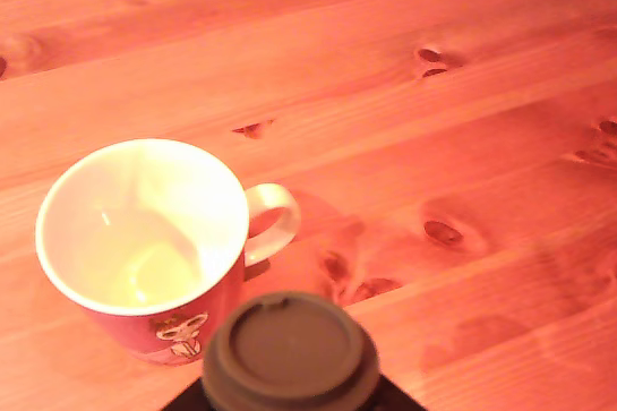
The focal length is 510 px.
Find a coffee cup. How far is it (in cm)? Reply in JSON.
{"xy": [146, 233], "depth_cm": 26.5}
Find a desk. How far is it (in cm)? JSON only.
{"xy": [469, 127], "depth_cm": 33.8}
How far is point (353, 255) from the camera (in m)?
0.290
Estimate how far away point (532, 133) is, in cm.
33.6
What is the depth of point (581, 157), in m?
0.327
